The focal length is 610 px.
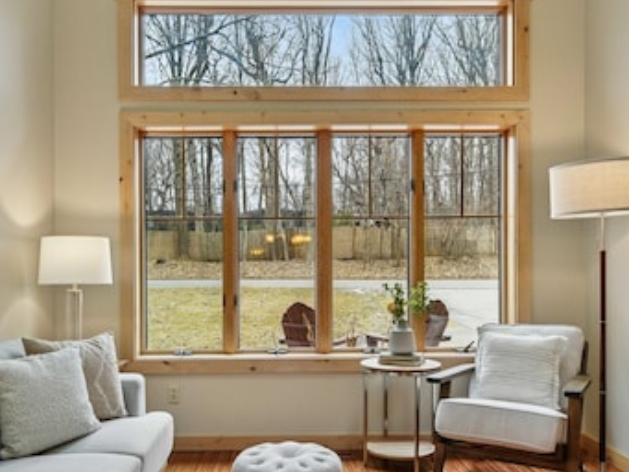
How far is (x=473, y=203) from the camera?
4.43 metres

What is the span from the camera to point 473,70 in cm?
443

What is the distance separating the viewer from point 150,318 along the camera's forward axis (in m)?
4.26

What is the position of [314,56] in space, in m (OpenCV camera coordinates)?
(-0.01, -1.25, 4.35)

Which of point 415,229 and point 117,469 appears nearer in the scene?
point 117,469

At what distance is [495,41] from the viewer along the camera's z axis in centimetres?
447

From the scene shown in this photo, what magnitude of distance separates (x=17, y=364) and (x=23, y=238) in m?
1.26

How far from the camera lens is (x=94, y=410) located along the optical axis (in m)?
2.95

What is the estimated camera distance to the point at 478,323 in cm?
439

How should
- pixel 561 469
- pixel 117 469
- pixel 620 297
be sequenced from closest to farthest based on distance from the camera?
pixel 117 469 → pixel 561 469 → pixel 620 297

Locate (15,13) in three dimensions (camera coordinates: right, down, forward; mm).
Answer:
(-1759, -1300, 3617)

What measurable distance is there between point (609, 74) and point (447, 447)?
2.56 metres

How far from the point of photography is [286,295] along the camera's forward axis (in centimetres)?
432

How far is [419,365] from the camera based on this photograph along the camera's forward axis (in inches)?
145

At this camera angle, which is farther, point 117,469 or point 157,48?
point 157,48

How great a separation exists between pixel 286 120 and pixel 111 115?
1.19m

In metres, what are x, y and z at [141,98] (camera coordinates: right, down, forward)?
(-1.18, -0.93, 4.17)

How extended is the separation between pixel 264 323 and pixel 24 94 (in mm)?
2122

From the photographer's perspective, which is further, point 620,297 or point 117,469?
point 620,297

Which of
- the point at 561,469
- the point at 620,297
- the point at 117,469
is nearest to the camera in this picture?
the point at 117,469

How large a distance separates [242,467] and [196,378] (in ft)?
5.53

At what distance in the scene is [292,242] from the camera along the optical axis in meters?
4.33

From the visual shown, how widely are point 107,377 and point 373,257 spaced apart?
6.74 feet
